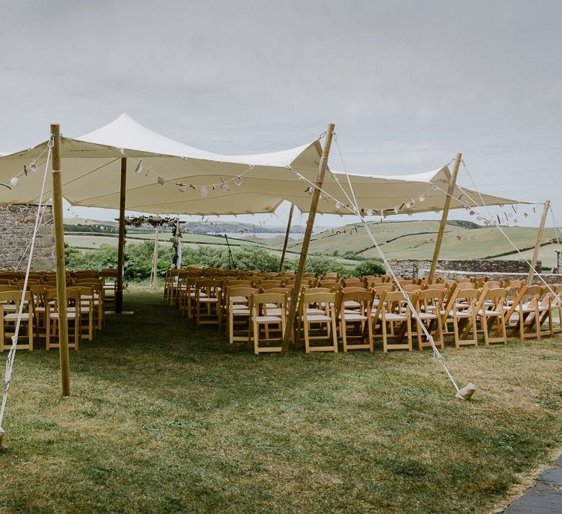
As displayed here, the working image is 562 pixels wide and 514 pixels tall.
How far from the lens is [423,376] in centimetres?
644

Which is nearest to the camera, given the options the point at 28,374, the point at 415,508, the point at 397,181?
the point at 415,508

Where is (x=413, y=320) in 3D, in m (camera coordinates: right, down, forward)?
(2.06, 0.98, 8.93)

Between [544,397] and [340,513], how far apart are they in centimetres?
342

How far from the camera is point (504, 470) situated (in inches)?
150

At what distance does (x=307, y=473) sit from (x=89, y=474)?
1.37 metres

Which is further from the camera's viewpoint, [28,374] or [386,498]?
[28,374]

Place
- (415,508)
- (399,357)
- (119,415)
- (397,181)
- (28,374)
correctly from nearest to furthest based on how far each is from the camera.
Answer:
(415,508) → (119,415) → (28,374) → (399,357) → (397,181)

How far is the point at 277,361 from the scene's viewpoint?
7074 millimetres

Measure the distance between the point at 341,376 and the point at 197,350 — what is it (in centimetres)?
227

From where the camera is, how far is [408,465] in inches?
152

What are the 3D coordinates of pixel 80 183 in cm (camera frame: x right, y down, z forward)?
(-410, -150, 1174)

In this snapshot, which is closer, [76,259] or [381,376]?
[381,376]

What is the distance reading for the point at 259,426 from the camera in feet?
15.1

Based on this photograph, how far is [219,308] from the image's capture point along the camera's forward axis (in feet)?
31.1

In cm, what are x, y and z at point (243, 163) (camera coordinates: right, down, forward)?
(-48, -121, 747)

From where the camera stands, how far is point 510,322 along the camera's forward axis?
1080cm

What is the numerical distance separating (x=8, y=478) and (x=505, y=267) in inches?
741

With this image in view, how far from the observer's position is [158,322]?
10469 millimetres

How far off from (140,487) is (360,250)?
21.1 meters

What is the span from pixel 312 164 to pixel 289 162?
1186 millimetres

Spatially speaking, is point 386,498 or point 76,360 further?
point 76,360

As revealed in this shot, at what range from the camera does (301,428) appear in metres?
4.59
